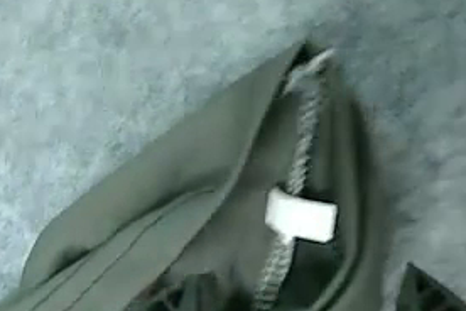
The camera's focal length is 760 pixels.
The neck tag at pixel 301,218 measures 12 mm across.
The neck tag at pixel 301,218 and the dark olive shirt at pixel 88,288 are 64 mm apart.
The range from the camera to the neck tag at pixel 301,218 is 204 mm.
